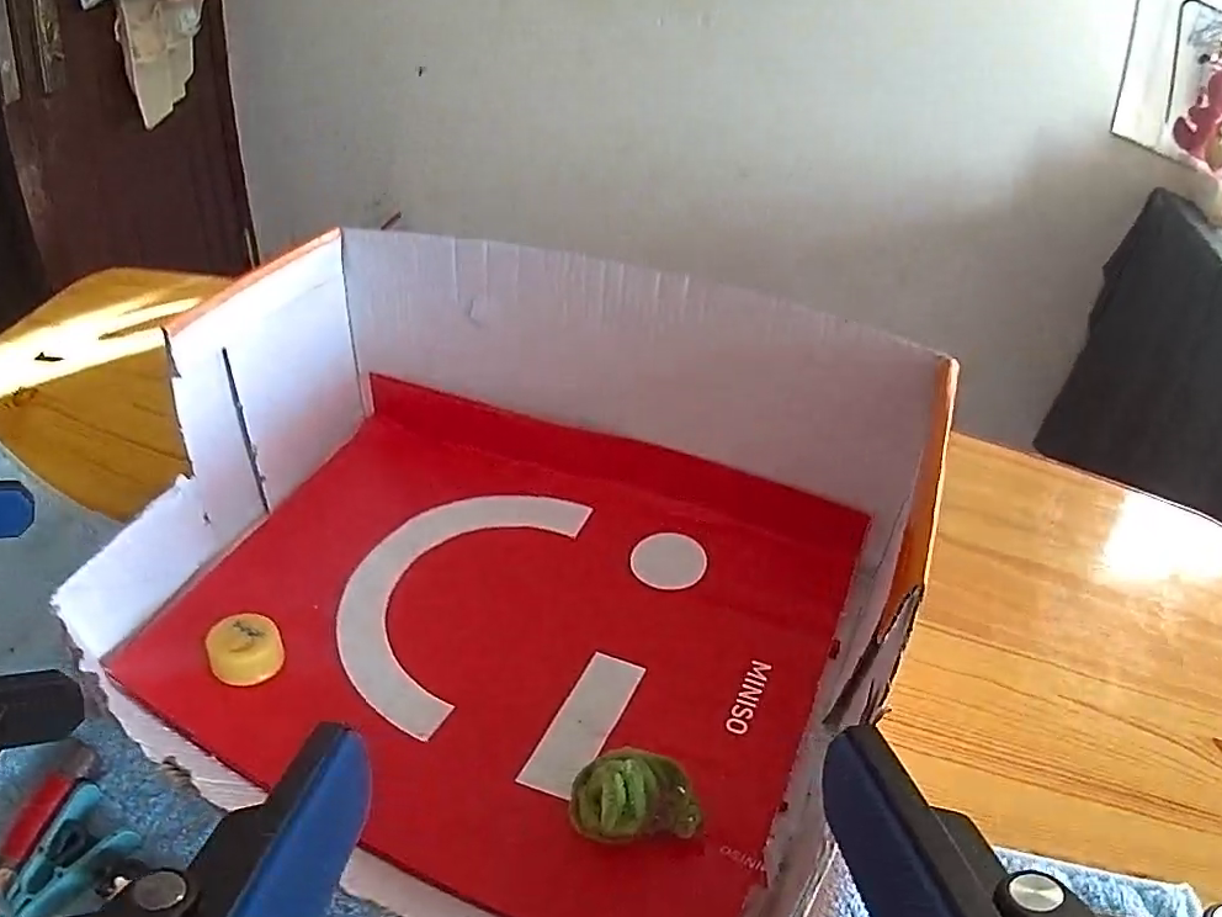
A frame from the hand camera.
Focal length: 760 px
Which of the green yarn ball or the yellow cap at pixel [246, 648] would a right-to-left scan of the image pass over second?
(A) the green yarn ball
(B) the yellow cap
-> (B) the yellow cap
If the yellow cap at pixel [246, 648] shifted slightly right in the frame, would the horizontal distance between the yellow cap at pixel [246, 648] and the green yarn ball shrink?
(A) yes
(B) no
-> (A) yes
